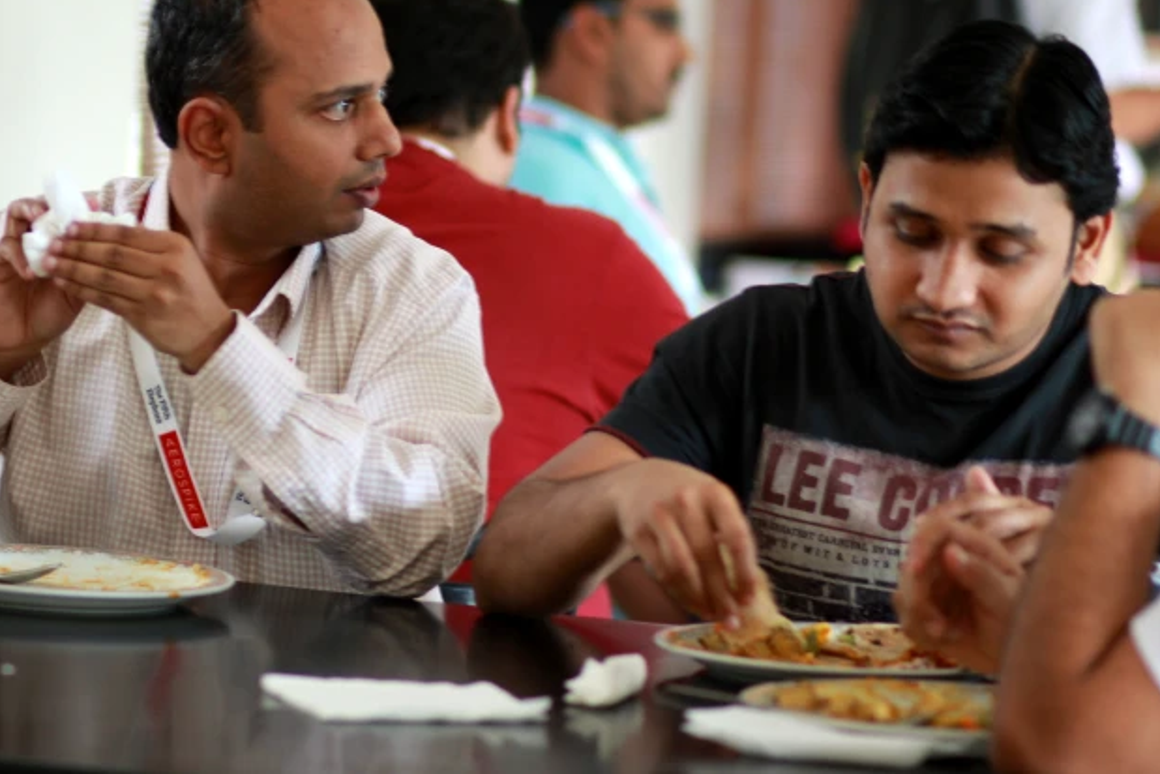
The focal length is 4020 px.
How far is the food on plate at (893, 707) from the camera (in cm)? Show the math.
Opposite edges: (771, 692), (992, 709)
Real size ≈ 14.0 cm
Apparent size = √((992 − 771)² + (709 − 692)²) = 222 px
Distance = focal length × real size / apparent size = 4020 × 14.0 / 222 = 253.5 cm
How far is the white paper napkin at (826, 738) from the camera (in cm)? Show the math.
Opposite edges: (685, 712), (964, 751)
Real size ≈ 17.3 cm
Apparent size = √((964 − 685)² + (751 − 712)²) = 282 px
Distance = focal length × real size / apparent size = 4020 × 17.3 / 282 = 246.6 cm
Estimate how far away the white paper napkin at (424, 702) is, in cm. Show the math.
Opposite edges: (265, 693), (552, 704)
Real size ≈ 18.0 cm
Apparent size = √((552 − 265)² + (704 − 693)²) = 287 px
Distance = focal length × real size / apparent size = 4020 × 18.0 / 287 = 252.1 cm
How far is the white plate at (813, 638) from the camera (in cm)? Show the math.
Opposite edges: (656, 636), (965, 672)
Real size ≈ 20.4 cm
Apparent size = √((965 − 656)² + (672 − 636)²) = 311 px
Distance = focal length × real size / apparent size = 4020 × 20.4 / 311 = 263.7 cm
